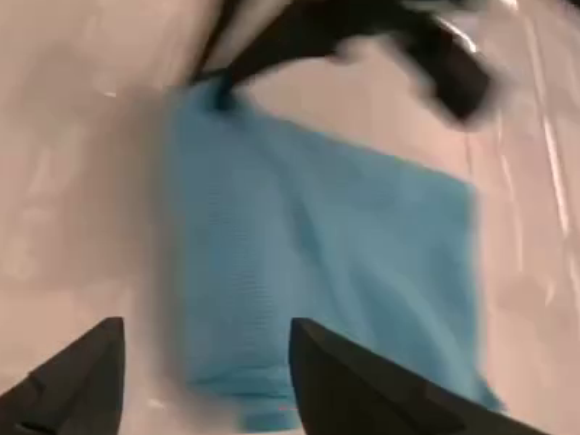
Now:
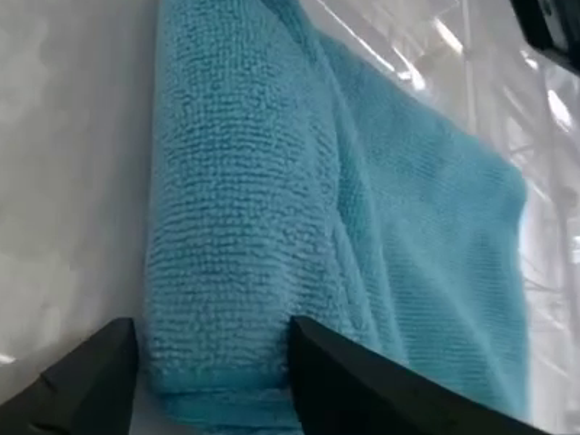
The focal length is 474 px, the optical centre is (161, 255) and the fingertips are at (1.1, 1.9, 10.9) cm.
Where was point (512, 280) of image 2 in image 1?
[463, 271]
